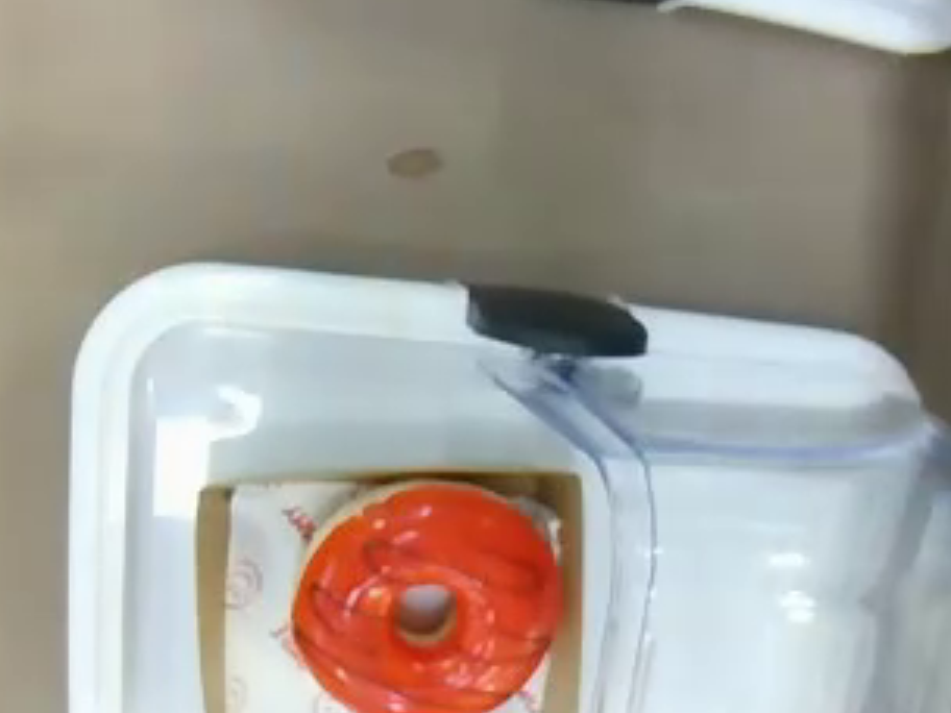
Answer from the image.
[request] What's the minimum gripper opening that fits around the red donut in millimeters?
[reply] 92 mm
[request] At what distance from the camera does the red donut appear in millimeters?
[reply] 375 mm
